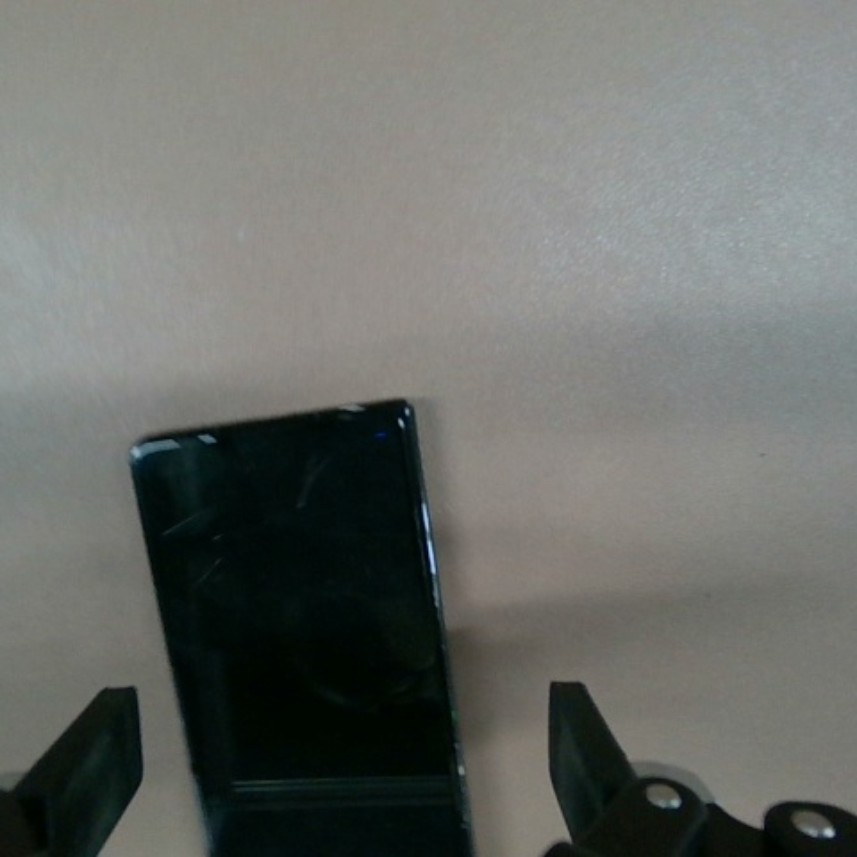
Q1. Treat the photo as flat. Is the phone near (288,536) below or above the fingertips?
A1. above

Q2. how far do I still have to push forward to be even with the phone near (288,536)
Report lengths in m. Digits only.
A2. 0.012

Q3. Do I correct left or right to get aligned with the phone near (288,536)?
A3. left

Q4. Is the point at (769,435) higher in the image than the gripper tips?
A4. yes

